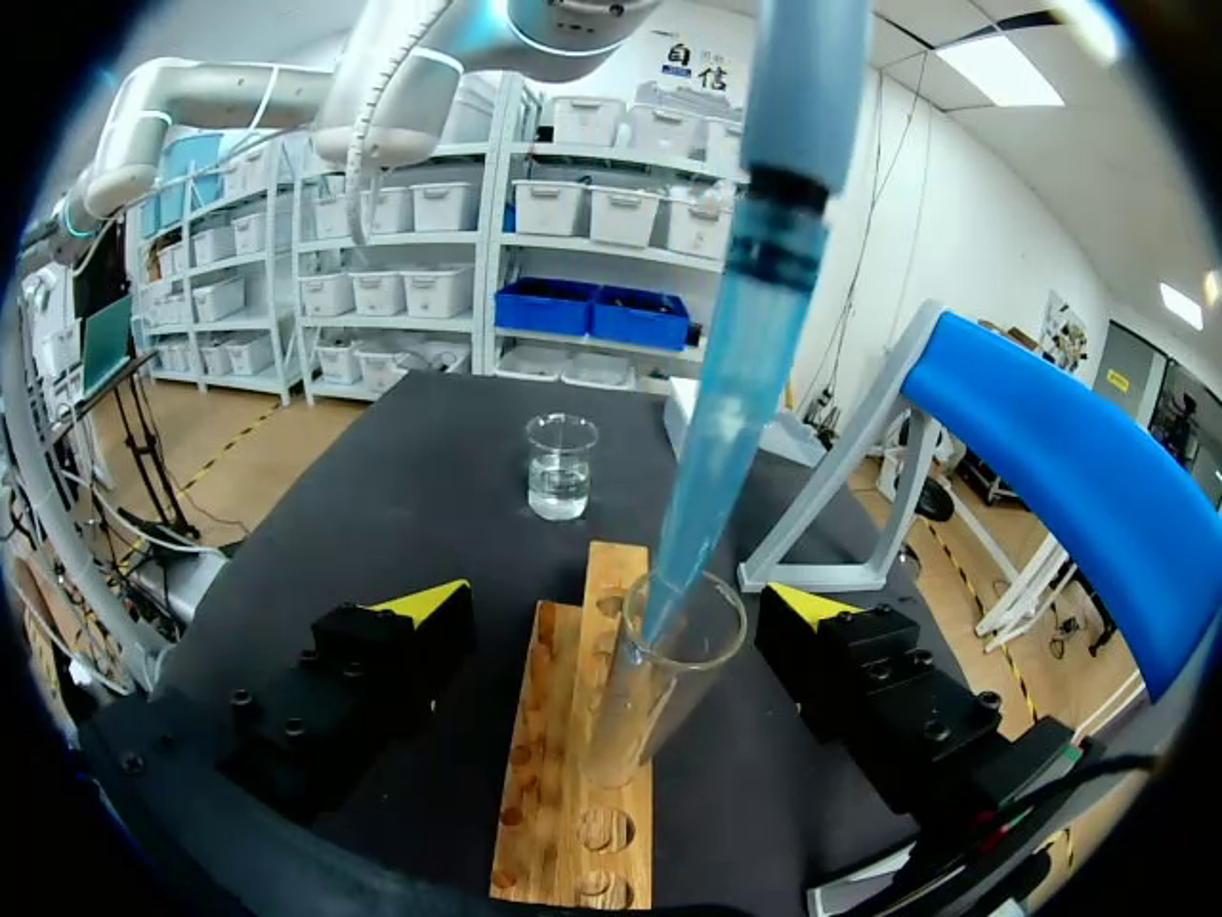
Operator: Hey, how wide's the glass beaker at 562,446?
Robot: approx. 5.2 centimetres
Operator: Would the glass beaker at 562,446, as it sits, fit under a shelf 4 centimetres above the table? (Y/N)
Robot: N
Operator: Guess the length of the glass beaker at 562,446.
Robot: approx. 10.0 centimetres
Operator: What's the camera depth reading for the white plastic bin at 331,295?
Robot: approx. 156.8 centimetres
